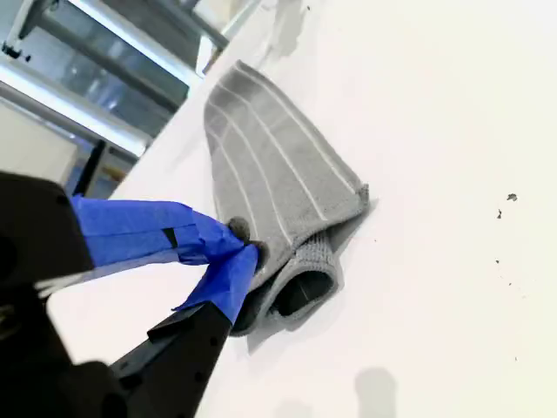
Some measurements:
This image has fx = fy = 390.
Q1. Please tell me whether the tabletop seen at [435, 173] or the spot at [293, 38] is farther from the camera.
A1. the spot at [293, 38]

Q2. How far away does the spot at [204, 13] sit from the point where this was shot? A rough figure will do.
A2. 212 cm

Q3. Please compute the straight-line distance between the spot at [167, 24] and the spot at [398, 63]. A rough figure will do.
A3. 239 cm

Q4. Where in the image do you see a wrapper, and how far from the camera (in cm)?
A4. I can't find the wrapper in this picture.

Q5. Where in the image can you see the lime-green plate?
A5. I can't find the lime-green plate in this picture.

